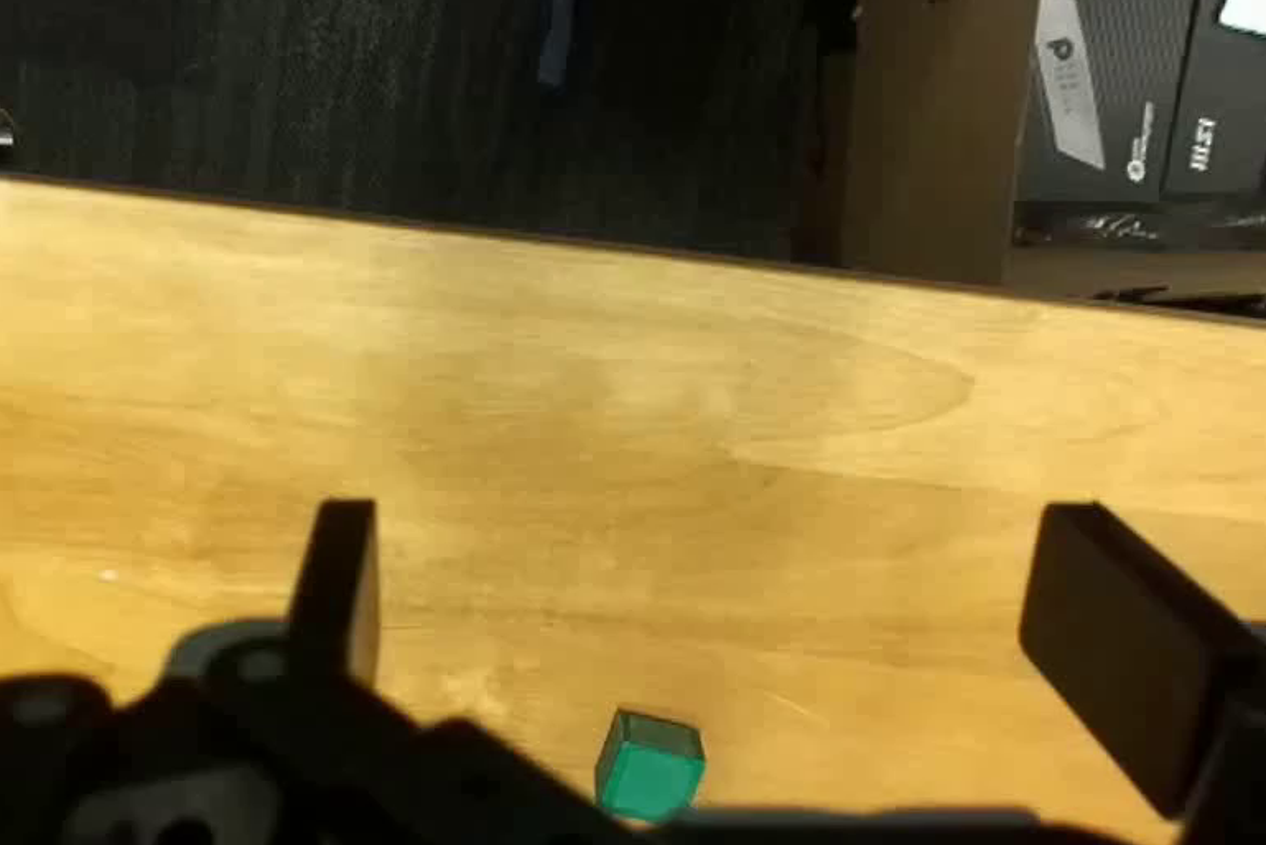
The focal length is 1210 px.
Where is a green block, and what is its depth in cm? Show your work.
Location: (651, 778)
Edges: (598, 757), (702, 781)
Span in the image = sqrt((702 - 598)^2 + (781 - 757)^2) = 107 px
Actual span: about 4.1 cm
Depth = focal length * actual span / span in the image = 1210 * 4.1 / 107 = 46.4 cm
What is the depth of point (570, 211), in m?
1.180
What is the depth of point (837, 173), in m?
0.999
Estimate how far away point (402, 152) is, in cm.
116.6
